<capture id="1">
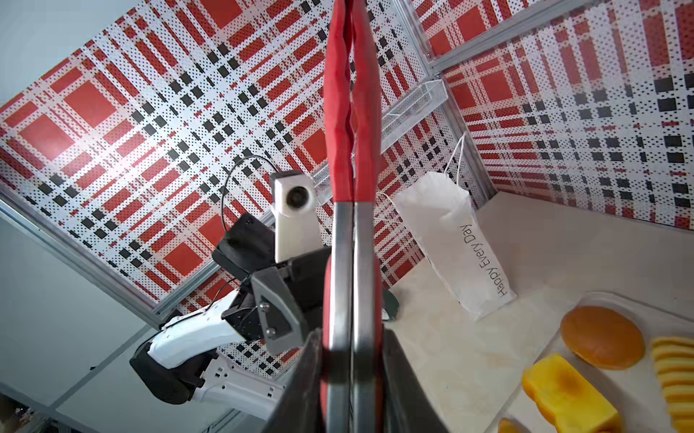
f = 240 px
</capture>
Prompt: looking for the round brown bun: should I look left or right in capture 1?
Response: Right

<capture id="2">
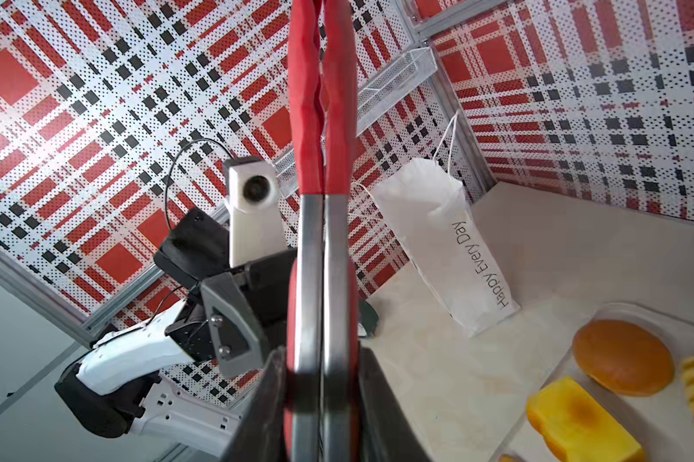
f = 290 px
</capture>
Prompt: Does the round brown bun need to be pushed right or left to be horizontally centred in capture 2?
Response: Left

